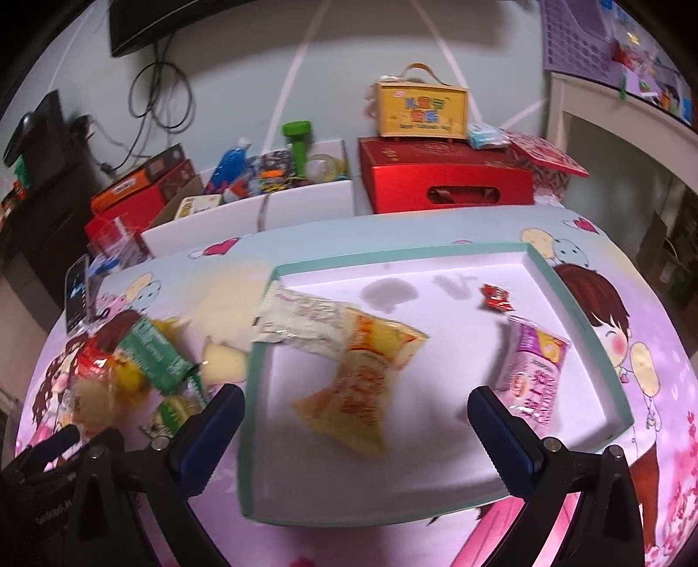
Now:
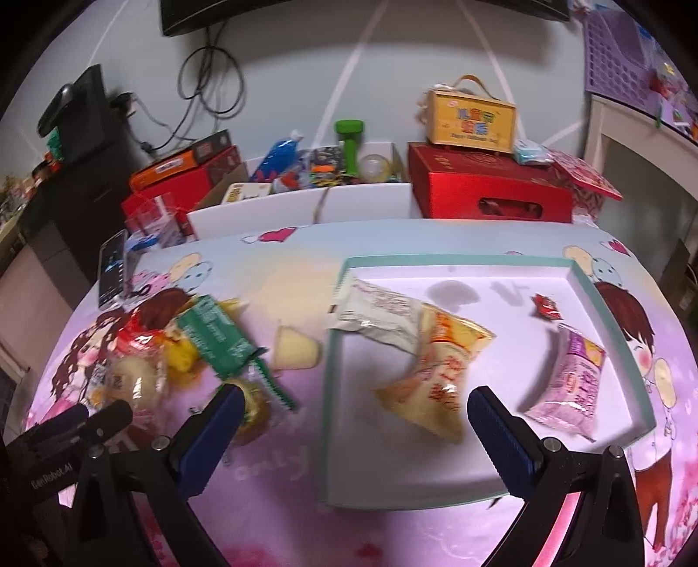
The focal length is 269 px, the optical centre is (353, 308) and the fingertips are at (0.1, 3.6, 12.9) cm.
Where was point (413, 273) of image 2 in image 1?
[345, 275]
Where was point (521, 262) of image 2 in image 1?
[468, 251]
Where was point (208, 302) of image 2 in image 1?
[145, 324]
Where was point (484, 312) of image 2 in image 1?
[422, 310]
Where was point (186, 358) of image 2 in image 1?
[134, 379]
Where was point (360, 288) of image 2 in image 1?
[283, 297]
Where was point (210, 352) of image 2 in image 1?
[151, 372]
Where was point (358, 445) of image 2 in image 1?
[283, 460]
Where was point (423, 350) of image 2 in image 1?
[341, 359]
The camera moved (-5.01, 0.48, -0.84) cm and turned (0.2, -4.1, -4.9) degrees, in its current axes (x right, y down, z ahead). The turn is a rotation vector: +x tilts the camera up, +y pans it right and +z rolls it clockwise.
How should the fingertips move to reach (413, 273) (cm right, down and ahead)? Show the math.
Match in image 1: (345, 275)
Lens distortion: small
Without the rotation = (345, 275) rotated by (-0.2, 4.1, 4.9) degrees = (367, 276)
Parallax in x = 367 - 413 = -46 px
Pixels from centre = 367 - 353 = 14 px
Depth = (focal length × move right - pixels from centre × move ahead) / parallax = (269 × (-5.01) - 14 × (-0.84)) / (-46) = (-1347.69 - (-11.76)) / (-46) = -1335.93 / (-46) = 29.0 cm
Right of the camera ≈ 6.7 cm
Down from the camera ≈ -3.8 cm
Offset = (right, down, depth) - fingertips = (6.7, -3.8, 29.0) - (0.1, 3.6, 12.9) = (6.6, -7.4, 16.1) cm
Would closing now pinch that exact spot? no
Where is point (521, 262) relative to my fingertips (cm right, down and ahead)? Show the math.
Match in image 1: (468, 251)
Lens distortion: too large to triangulate
Estimated depth ≈ 26.8 cm
Right of the camera ≈ 19.6 cm
Down from the camera ≈ -5.3 cm
Offset = (right, down, depth) - fingertips = (19.6, -5.3, 26.8) - (0.1, 3.6, 12.9) = (19.5, -8.9, 13.9) cm
Would closing now pinch that exact spot? no
